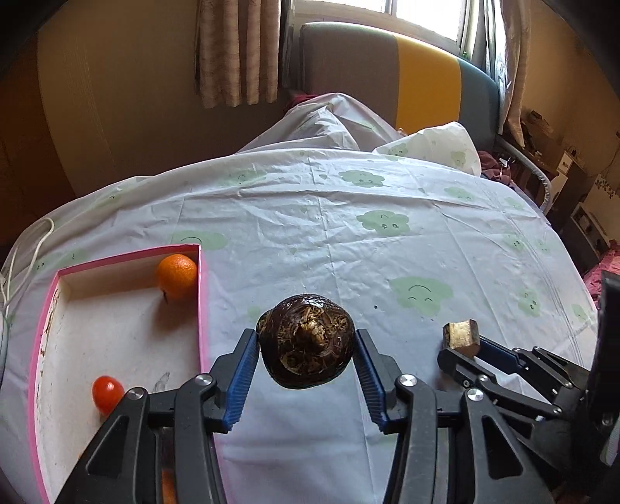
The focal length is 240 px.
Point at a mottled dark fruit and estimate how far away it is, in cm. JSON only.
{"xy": [304, 335], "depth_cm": 10.2}
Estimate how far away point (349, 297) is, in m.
0.201
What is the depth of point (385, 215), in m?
0.271
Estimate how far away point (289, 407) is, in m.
0.143
